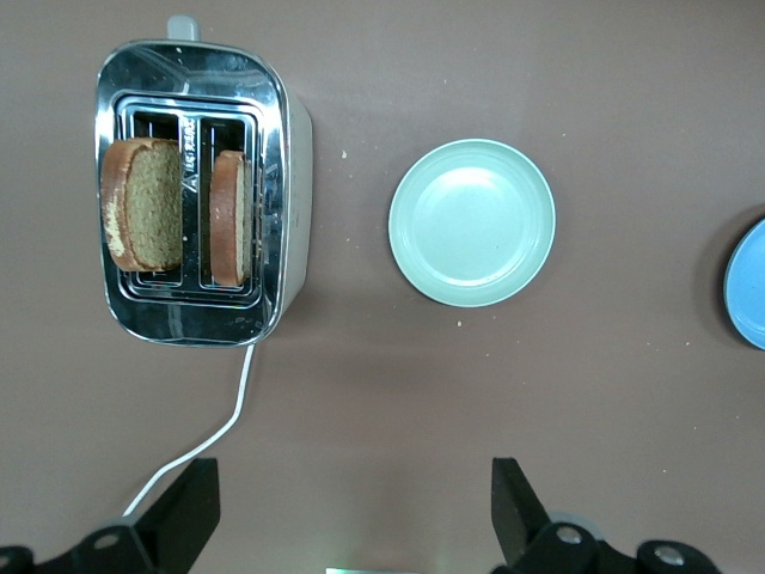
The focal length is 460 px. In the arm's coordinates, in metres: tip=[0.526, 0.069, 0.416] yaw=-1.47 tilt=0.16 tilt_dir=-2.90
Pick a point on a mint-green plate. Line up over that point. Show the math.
Mint-green plate: at (471, 224)
Going straight down, the gripper lands at: (370, 259)
Gap right in the image ≈ 0.124 m
Gap up in the image ≈ 0.042 m
Image right, in the arm's axes = (cos(yaw), sin(yaw)) = (cos(-1.47), sin(-1.47)) = (0.101, -0.995)
Image up, in the arm's axes = (-sin(yaw), cos(yaw)) = (0.995, 0.101)
Move = gap right × image right + gap up × image up = 0.124 × (0.101, -0.995) + 0.042 × (0.995, 0.101) = (0.054, -0.119) m
Target = tip + move = (0.526, 0.069) + (0.054, -0.119) = (0.580, -0.050) m
Length of the move = √(0.054² + (-0.119)²) = 0.131 m
Lined up to begin with (within 0.02 m)? 0.131 ≥ 0.02, so no
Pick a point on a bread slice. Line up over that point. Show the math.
Bread slice: at (141, 166)
Going straight down, the gripper lands at: (370, 259)
Gap right in the image ≈ -0.166 m
Gap up in the image ≈ 0.110 m
Image right, in the arm's axes = (cos(yaw), sin(yaw)) = (cos(-1.47), sin(-1.47)) = (0.101, -0.995)
Image up, in the arm's axes = (-sin(yaw), cos(yaw)) = (0.995, 0.101)
Move = gap right × image right + gap up × image up = -0.166 × (0.101, -0.995) + 0.110 × (0.995, 0.101) = (0.093, 0.176) m
Target = tip + move = (0.526, 0.069) + (0.093, 0.176) = (0.619, 0.245) m
Length of the move = √(0.093² + 0.176²) = 0.199 m
Lined up to begin with (within 0.02 m)? 0.199 ≥ 0.02, so no
